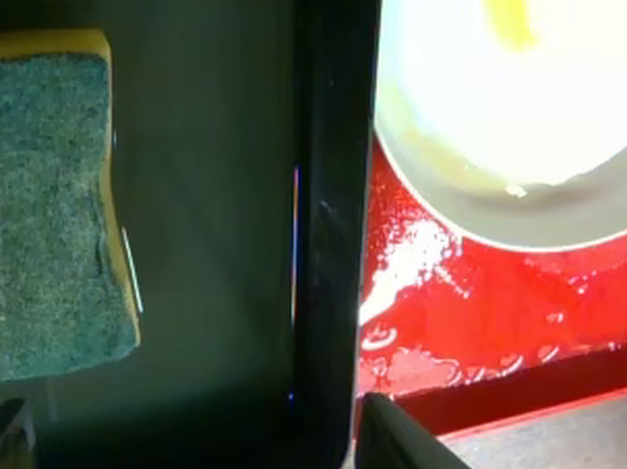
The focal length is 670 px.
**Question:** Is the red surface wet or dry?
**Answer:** wet

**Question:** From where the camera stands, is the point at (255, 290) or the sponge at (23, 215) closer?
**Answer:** the sponge at (23, 215)

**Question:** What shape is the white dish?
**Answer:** round

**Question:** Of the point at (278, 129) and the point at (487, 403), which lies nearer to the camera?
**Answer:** the point at (278, 129)

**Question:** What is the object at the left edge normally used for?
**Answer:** It is a sponge used for scrubbing and cleaning dishes or surfaces.

